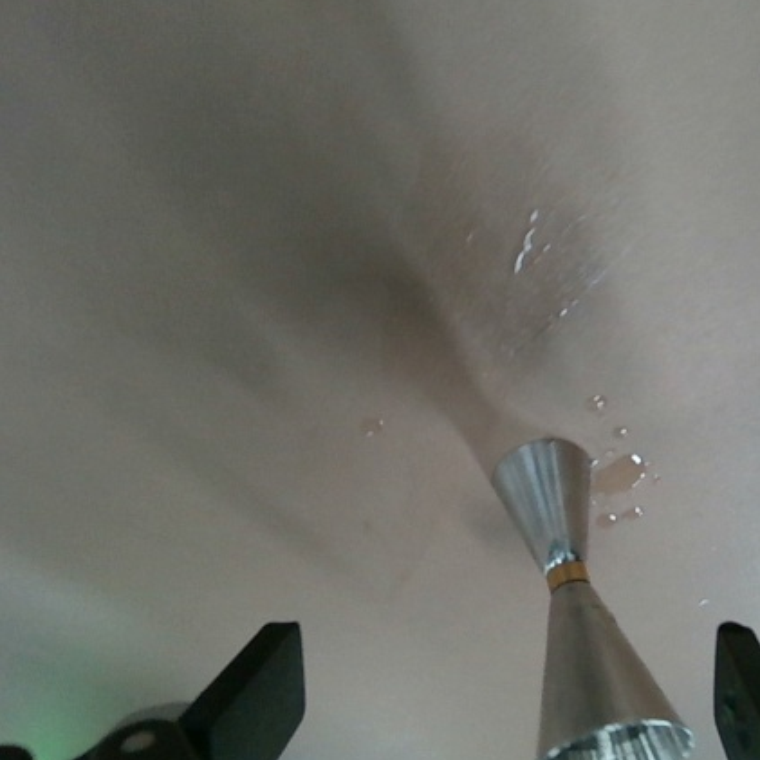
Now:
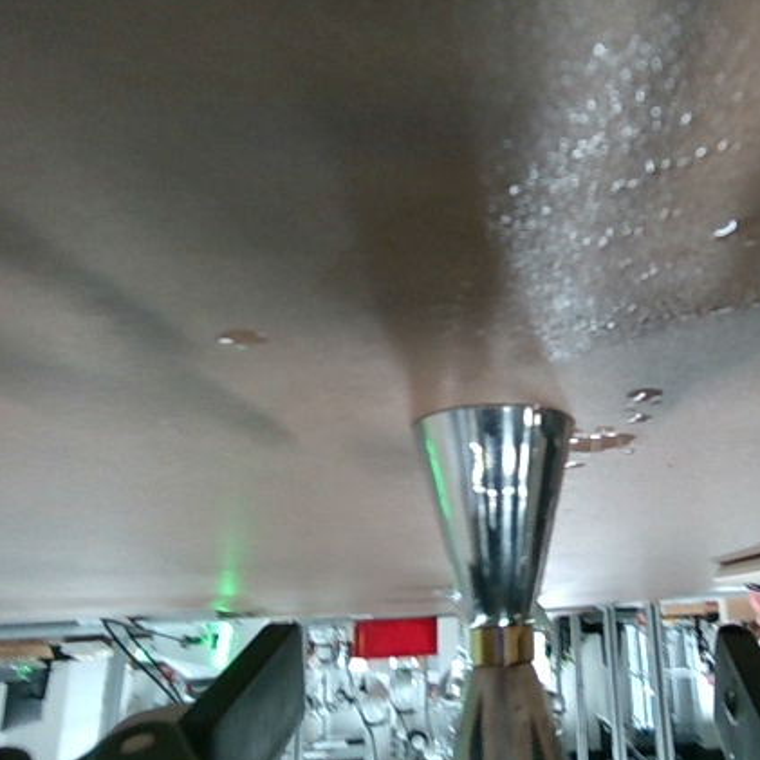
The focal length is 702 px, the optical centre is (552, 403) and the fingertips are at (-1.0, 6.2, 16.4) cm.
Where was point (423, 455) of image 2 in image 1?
[507, 507]
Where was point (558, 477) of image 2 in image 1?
[587, 490]
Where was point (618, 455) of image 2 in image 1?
[654, 488]
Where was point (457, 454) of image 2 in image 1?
[513, 483]
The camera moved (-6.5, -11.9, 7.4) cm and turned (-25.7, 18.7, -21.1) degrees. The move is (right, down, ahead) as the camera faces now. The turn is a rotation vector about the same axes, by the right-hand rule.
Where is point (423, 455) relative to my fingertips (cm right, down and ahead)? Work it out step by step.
In image 1: (507, 507)
Lens distortion: small
Corrected for the turn = (507, 507) rotated by (25.7, -18.7, 21.1) degrees = (280, 110)
Parallax in y = 110 - 455 = -345 px
Pixels from centre = 110 - 403 = -293 px
Depth = (focal length * move down - pixels from centre * move ahead) / parallax = (702 * (-11.9) - (-293) * 7.4) / (-345) = (-8353.8 - (-2168.2)) / (-345) = -6185.6 / (-345) = 17.9 cm
Right of the camera = (x - centre x) * depth / focal length = (423 - 552) * 17.9 / 702 = -3.3 cm
Down from the camera = (y - centre y) * depth / focal length = (455 - 403) * 17.9 / 702 = 1.3 cm
Offset = (right, down, depth) - fingertips = (-3.3, 1.3, 17.9) - (-1.0, 6.2, 16.4) = (-2.3, -4.9, 1.5) cm
If I closed now, would that point be between the fingertips? no
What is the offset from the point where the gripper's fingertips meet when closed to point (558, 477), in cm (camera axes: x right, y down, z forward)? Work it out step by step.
In image 1: (587, 490)
Lens distortion: small
Corrected for the turn = (587, 490) rotated by (25.7, -18.7, 21.1) degrees = (375, 129)
Parallax in y = 129 - 477 = -348 px
Pixels from centre = 129 - 403 = -274 px
Depth = (focal length * move down - pixels from centre * move ahead) / parallax = (702 * (-11.9) - (-274) * 7.4) / (-348) = (-8353.8 - (-2027.6)) / (-348) = -6326.2 / (-348) = 18.2 cm
Right of the camera = (x - centre x) * depth / focal length = (558 - 552) * 18.2 / 702 = 0.2 cm
Down from the camera = (y - centre y) * depth / focal length = (477 - 403) * 18.2 / 702 = 1.9 cm
Offset = (right, down, depth) - fingertips = (0.2, 1.9, 18.2) - (-1.0, 6.2, 16.4) = (1.2, -4.3, 1.8) cm
If I closed now, would that point be between the fingertips? no
